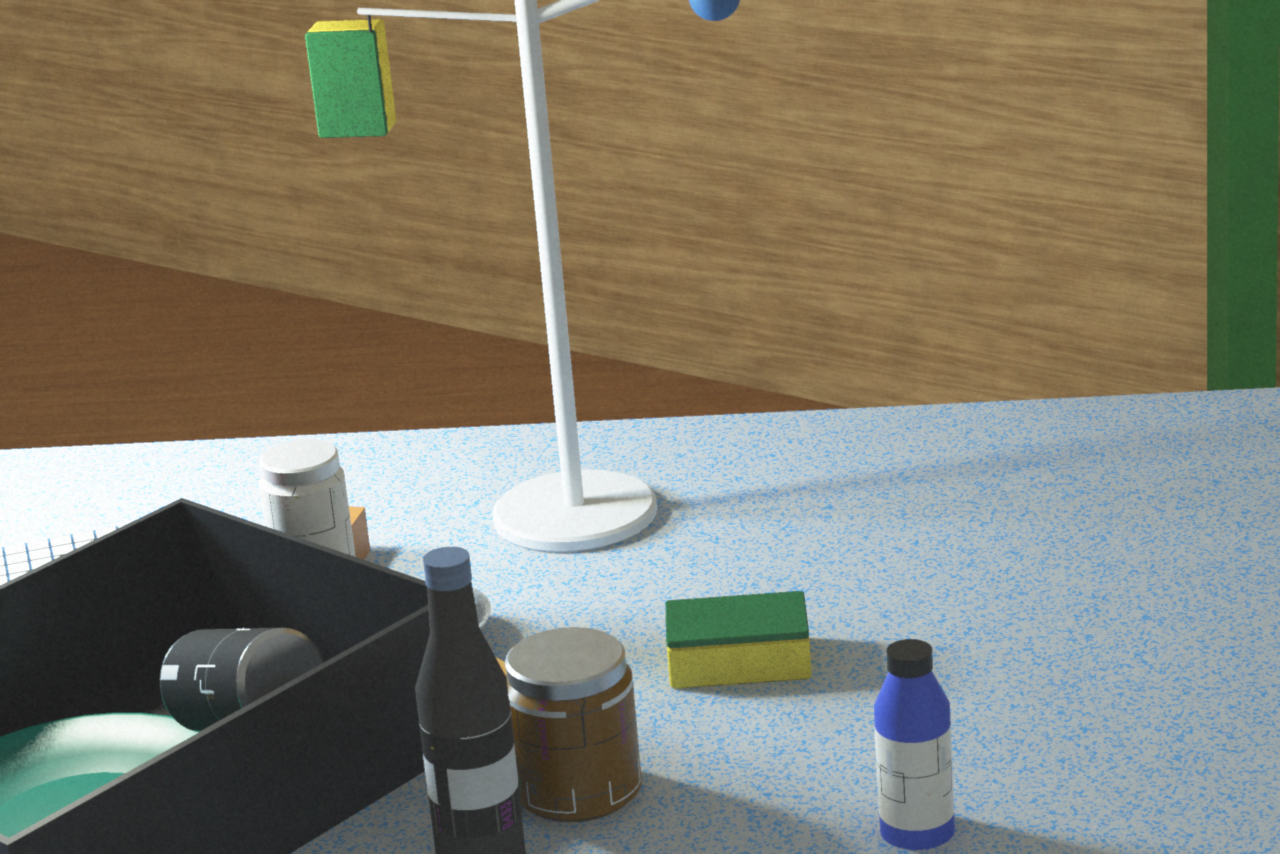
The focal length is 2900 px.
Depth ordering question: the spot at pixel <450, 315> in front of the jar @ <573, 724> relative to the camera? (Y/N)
N
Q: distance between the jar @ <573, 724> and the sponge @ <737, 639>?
About 0.7 feet
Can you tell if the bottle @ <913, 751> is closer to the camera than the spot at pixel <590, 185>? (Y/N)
Y
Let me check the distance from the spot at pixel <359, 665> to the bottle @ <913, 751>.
About 1.3 feet
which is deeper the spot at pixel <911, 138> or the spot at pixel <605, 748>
The spot at pixel <911, 138>
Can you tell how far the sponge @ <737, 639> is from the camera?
About 7.0 feet
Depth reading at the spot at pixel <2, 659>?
About 7.0 feet
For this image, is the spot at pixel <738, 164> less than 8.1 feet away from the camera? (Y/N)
N
